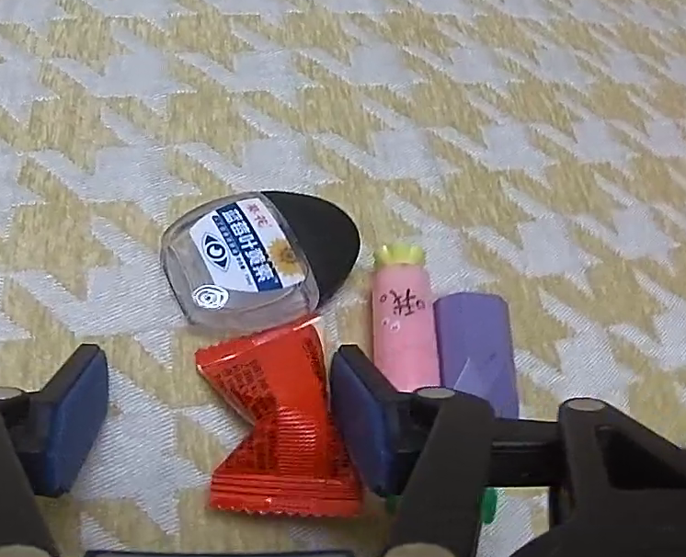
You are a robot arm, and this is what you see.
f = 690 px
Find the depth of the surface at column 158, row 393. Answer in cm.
16.4 centimetres.
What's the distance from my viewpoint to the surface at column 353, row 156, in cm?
22.3 centimetres.
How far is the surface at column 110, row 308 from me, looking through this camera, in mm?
173 millimetres.
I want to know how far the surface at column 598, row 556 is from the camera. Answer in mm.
62 millimetres.
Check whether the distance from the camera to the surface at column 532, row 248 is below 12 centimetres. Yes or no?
No.
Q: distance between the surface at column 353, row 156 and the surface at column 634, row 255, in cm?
10.8 centimetres.
